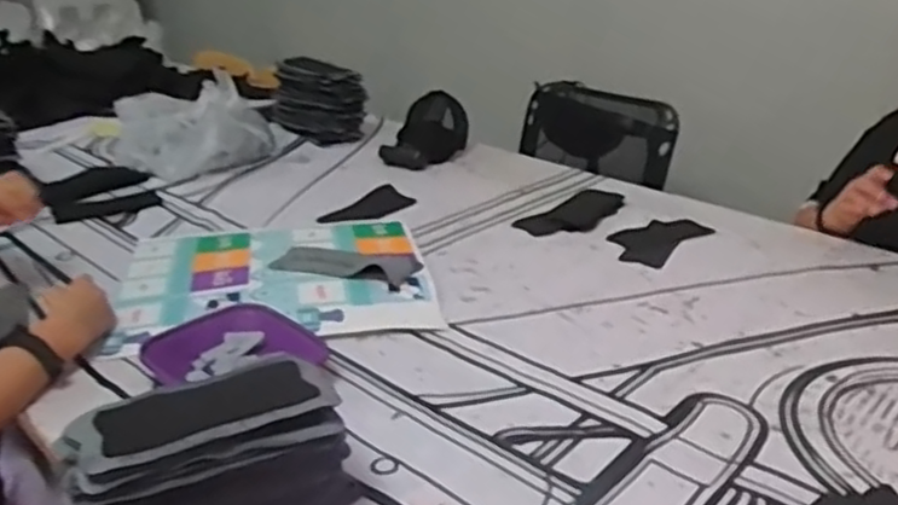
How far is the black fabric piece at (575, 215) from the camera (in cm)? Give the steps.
Edge pixels: (530, 234), (620, 194)
Actual span ≈ 17.8 cm
Apparent span = sqrt((620 - 530)^2 + (234 - 194)^2) = 98 px
Focal length ≈ 800 px
Distance = focal length * actual span / apparent span = 800 * 17.8 / 98 = 145.3 cm
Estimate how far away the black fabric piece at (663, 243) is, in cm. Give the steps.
Edge pixels: (619, 259), (713, 229)
Actual span ≈ 17.0 cm
Apparent span = sqrt((713 - 619)^2 + (259 - 229)^2) = 99 px
Distance = focal length * actual span / apparent span = 800 * 17.0 / 99 = 137.4 cm
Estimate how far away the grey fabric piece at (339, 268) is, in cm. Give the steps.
Edge pixels: (272, 261), (415, 274)
Actual span ≈ 22.1 cm
Apparent span = sqrt((415 - 272)^2 + (274 - 261)^2) = 144 px
Distance = focal length * actual span / apparent span = 800 * 22.1 / 144 = 122.8 cm
